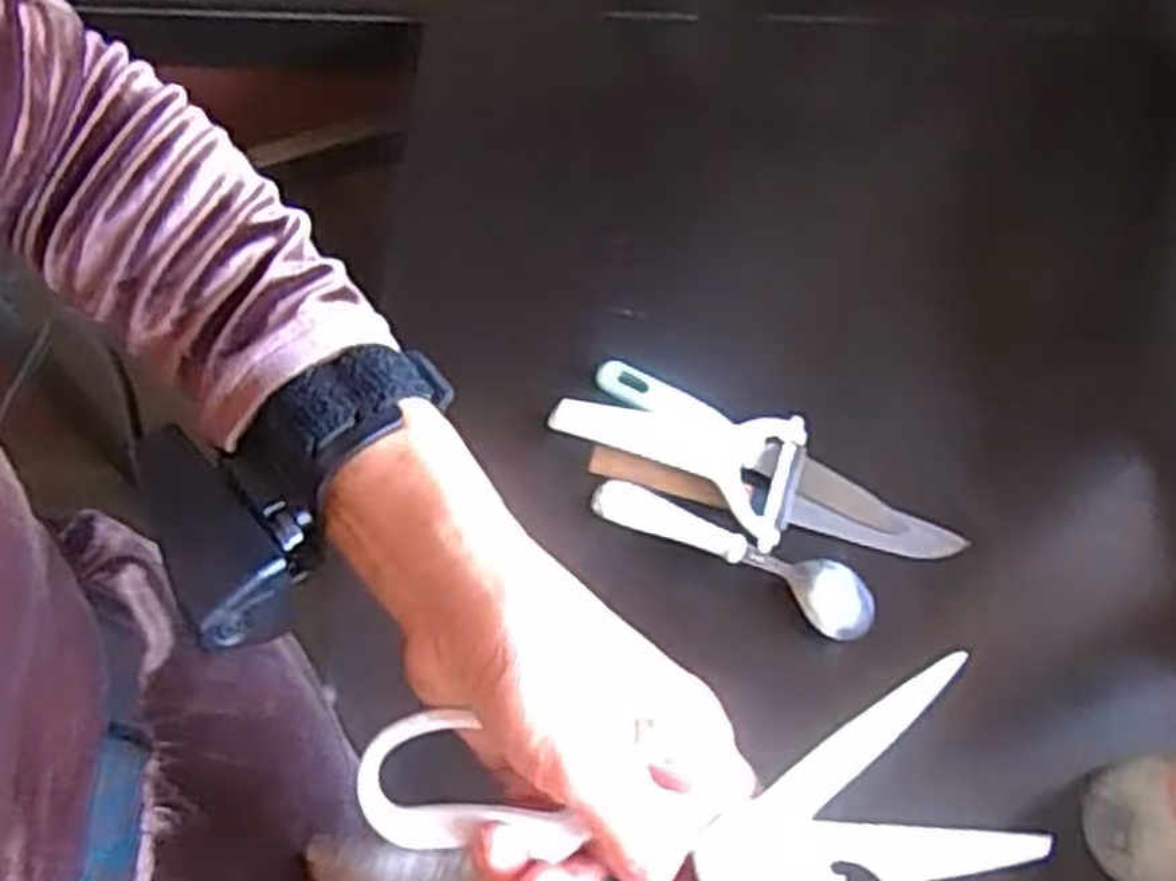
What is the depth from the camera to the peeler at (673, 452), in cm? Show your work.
Edge pixels: (561, 401), (783, 531)
True size across the view ≈ 13.7 cm
Size in the image = √((783 - 561)² + (531 - 401)²) = 257 px
Focal length ≈ 1070 px
Depth = focal length × true size / size in the image = 1070 × 13.7 / 257 = 57.0 cm
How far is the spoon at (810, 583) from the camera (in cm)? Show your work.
Edge pixels: (606, 480), (873, 621)
True size across the view ≈ 15.4 cm
Size in the image = √((873 - 606)² + (621 - 480)²) = 302 px
Depth = focal length × true size / size in the image = 1070 × 15.4 / 302 = 54.6 cm
